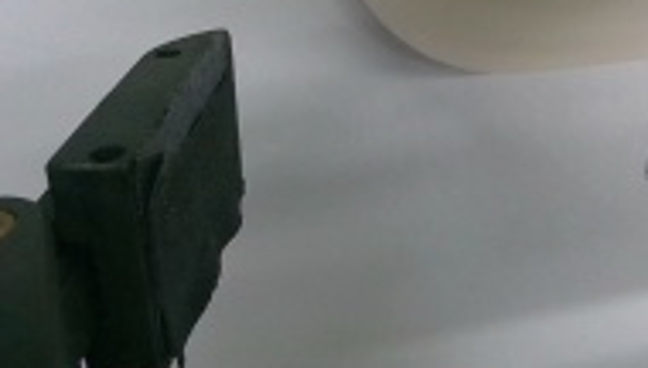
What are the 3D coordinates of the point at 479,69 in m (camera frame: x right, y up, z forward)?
(0.034, 0.025, 0.157)

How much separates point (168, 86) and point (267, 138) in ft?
0.210

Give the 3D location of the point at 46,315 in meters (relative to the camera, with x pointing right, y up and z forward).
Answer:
(-0.023, -0.011, 0.066)

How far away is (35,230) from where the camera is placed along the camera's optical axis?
0.076 m

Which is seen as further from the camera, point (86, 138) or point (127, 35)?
point (127, 35)

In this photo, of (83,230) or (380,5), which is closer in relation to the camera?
(83,230)

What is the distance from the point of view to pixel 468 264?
154mm

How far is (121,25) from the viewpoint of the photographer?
0.515ft

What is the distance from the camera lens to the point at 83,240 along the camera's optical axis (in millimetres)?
79

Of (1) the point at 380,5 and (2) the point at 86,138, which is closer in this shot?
(2) the point at 86,138

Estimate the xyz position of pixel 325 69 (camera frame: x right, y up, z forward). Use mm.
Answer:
(1, 25, 158)

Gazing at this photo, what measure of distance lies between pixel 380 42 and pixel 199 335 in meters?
0.071

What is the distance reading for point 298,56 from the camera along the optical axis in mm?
158

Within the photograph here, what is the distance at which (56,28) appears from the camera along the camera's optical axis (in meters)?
0.156

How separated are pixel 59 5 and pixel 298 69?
0.168 ft

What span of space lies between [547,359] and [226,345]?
6.4 cm

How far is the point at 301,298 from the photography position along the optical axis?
0.494 feet

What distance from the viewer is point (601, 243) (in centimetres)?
15.6

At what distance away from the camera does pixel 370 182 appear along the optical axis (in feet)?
0.508

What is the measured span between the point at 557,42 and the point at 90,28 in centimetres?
9.5
